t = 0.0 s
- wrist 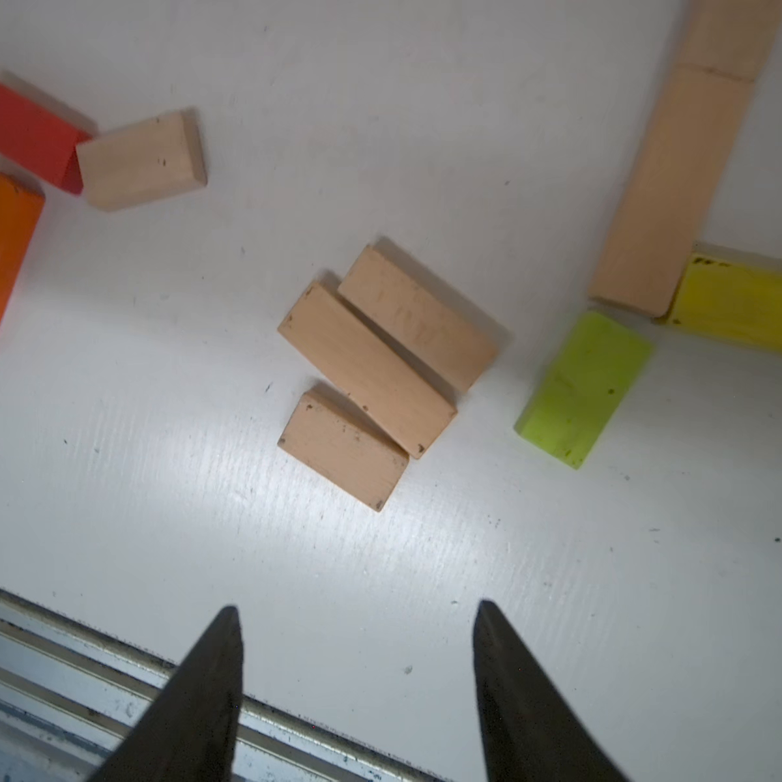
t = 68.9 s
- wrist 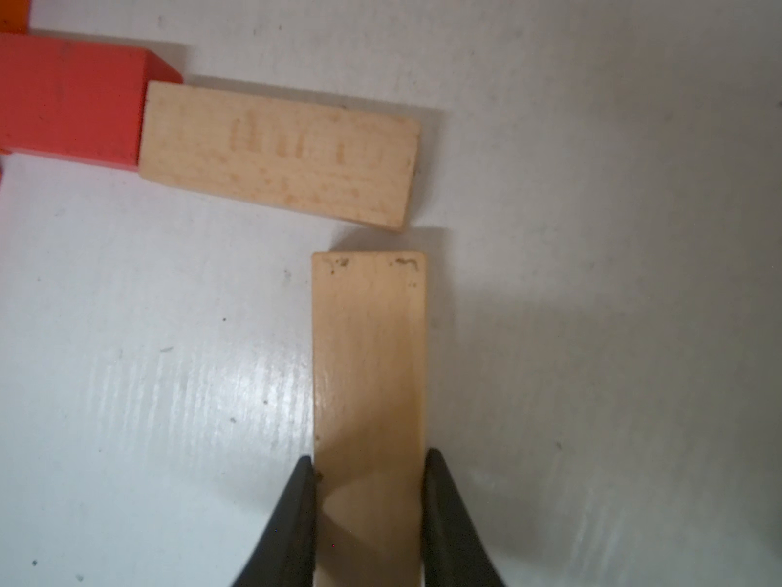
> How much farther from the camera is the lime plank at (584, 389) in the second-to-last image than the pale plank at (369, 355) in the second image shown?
4.4 in
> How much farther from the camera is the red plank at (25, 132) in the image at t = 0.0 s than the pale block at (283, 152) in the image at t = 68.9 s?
5.5 in
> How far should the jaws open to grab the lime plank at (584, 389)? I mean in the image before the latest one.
1.3 in
